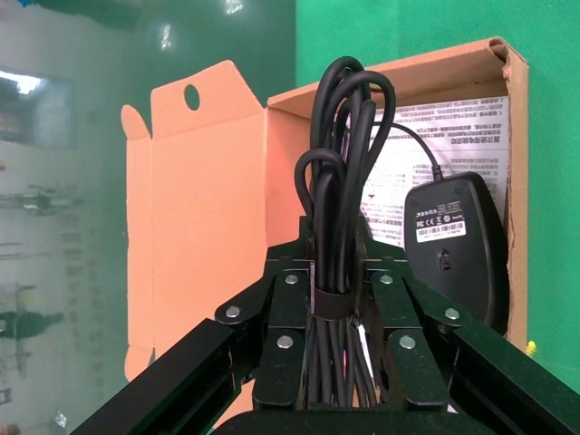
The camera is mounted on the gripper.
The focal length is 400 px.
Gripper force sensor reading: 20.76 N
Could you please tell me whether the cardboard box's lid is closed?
No, the lid is open.
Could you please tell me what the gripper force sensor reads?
The gripper force sensor reads 20.76 N.
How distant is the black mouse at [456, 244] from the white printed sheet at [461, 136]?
0.071 m
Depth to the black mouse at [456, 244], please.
0.215 m
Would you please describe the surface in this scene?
The scene shows a bright green surface on the right and a glossy grey-green floor on the left.
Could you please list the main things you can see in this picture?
Gripper, bundled black cable, cardboard box, black device with a label, printed paper
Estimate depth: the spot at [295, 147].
0.305 m
